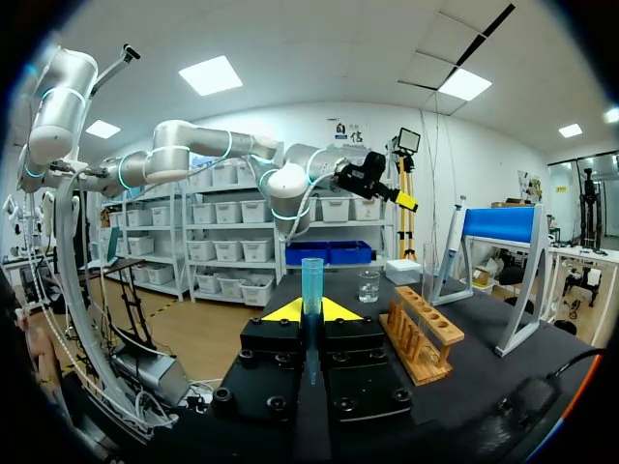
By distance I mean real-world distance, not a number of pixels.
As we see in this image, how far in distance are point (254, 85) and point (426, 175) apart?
253.6cm

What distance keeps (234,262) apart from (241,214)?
0.538 m

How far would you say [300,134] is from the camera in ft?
8.243

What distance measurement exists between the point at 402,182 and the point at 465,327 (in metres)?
1.704

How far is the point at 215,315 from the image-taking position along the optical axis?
1.829 m

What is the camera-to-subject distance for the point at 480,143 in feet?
7.974

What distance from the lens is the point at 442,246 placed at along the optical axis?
8.194ft

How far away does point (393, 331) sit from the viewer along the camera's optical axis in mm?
363

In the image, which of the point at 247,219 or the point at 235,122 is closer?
the point at 247,219

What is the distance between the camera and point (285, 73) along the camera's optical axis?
6.036ft

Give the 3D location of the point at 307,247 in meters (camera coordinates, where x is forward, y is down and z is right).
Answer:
(2.302, 0.251, -0.076)

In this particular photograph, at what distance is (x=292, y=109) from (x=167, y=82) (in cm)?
176.5

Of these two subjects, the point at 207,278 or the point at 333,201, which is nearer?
the point at 333,201

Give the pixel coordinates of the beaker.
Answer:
[368,284]

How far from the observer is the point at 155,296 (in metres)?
2.058

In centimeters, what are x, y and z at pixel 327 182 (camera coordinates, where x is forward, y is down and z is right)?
(48.9, -10.6, 3.3)

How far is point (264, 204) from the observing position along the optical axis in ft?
6.809

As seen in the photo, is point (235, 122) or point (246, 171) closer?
point (246, 171)
